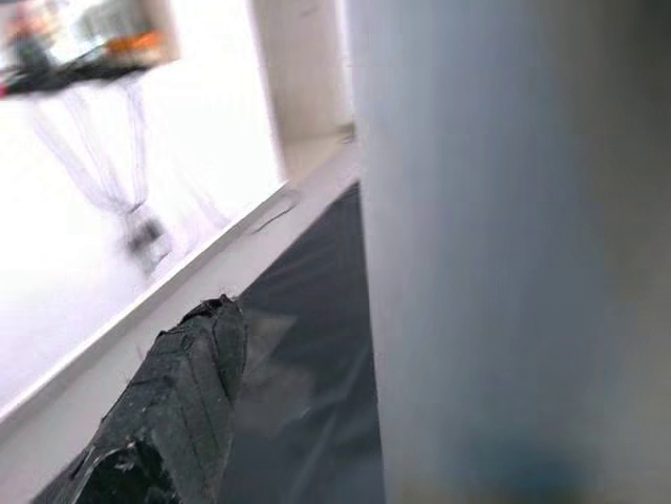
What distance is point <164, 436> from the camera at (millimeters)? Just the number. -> 63
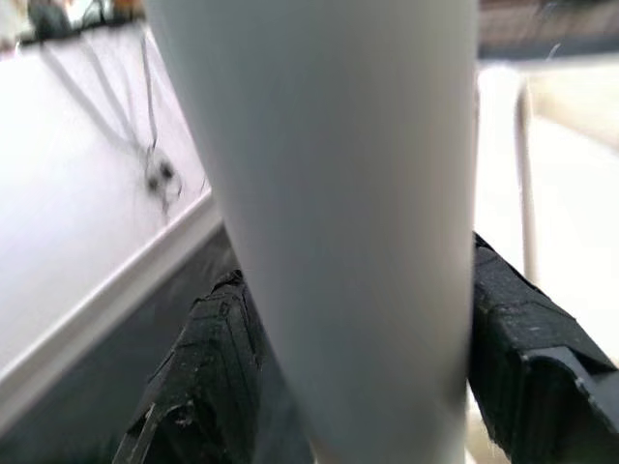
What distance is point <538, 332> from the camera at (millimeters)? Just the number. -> 61
